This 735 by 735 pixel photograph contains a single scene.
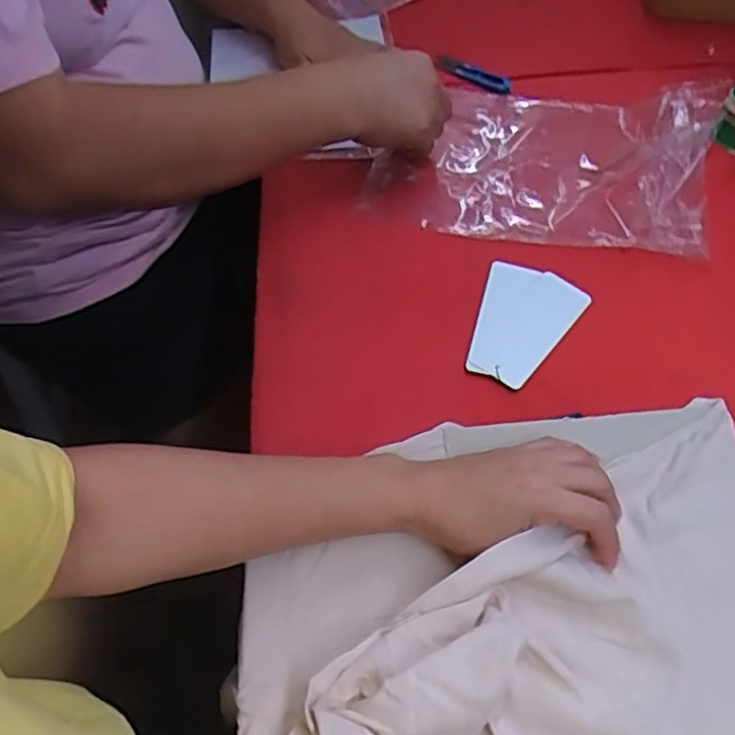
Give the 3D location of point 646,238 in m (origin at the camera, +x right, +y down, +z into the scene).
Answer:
(0.241, -0.111, 0.577)

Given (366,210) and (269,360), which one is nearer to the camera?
(269,360)

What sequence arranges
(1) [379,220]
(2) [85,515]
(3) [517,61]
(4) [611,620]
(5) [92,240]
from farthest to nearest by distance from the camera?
(3) [517,61], (5) [92,240], (1) [379,220], (4) [611,620], (2) [85,515]

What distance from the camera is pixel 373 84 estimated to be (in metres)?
0.539

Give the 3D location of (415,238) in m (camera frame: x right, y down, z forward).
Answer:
(0.042, -0.113, 0.584)

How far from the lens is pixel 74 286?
682 mm

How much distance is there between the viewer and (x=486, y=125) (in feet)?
2.294

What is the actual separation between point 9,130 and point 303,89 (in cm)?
22.0

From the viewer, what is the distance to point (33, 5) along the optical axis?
469 millimetres

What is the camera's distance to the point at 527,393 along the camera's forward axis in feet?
1.617

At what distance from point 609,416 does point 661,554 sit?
0.106 meters

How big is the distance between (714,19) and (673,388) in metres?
0.547

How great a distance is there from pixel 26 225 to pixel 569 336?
0.533 meters

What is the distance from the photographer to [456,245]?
58.7cm

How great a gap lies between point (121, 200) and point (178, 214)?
0.227 meters

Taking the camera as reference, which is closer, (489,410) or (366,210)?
(489,410)

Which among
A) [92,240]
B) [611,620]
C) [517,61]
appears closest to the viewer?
[611,620]

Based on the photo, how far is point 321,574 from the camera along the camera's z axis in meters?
0.412

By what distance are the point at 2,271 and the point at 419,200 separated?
16.59 inches

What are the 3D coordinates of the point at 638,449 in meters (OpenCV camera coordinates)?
(0.187, 0.057, 0.455)

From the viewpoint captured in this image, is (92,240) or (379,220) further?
(92,240)

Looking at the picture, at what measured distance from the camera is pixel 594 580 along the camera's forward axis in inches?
15.55

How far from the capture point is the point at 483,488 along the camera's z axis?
0.394 m
